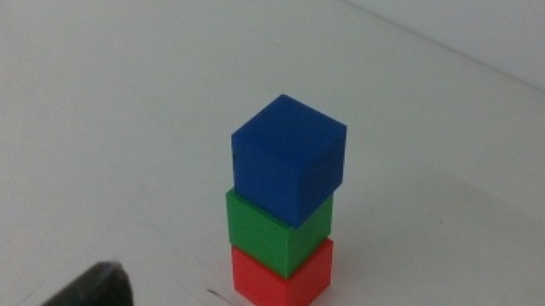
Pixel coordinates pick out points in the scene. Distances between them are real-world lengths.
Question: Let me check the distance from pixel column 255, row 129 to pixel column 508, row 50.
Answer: 36.1 cm.

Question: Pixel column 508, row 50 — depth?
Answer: 67.1 cm.

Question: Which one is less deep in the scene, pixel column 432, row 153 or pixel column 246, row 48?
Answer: Pixel column 432, row 153.

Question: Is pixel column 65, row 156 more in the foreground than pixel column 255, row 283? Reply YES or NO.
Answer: NO.

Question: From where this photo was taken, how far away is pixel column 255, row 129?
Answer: 41.7 cm.

